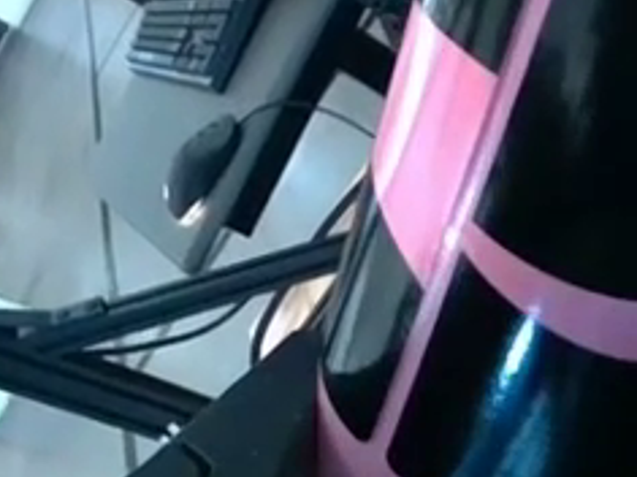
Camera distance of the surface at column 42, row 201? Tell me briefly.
About 198.6 inches from the camera.
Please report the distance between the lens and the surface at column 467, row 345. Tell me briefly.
2.9 inches or so.
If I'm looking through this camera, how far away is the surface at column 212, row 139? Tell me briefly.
35.1 inches or so.
